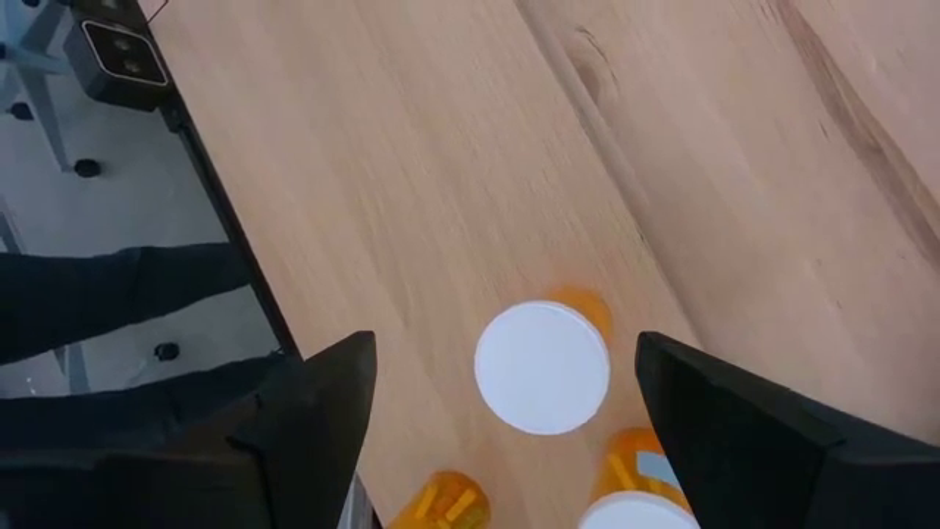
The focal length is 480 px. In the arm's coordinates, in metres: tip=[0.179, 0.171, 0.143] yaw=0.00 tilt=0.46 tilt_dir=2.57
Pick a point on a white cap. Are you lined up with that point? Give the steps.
White cap: pixel (544, 362)
Spot straight below the gripper: (557, 309)
Error right in the image ≈ -0.004 m
Error up in the image ≈ -0.018 m
Image right, in the arm's axes = (cos(yaw), sin(yaw)) = (cos(0.00), sin(0.00)) = (1.000, 0.000)
Image up, in the arm's axes = (-sin(yaw), cos(yaw)) = (0.000, 1.000)
Move = error right × image right + error up × image up = -0.004 × (1.000, 0.000) + (-0.018) × (0.000, 1.000) = (-0.004, -0.018) m
New position = tip + move = (0.179, 0.171) + (-0.004, -0.018) = (0.175, 0.153) m
Distance to move = √((-0.004)² + (-0.018)²) = 0.018 m
Lined up (within 0.02 m)? 0.018 < 0.02, so yes
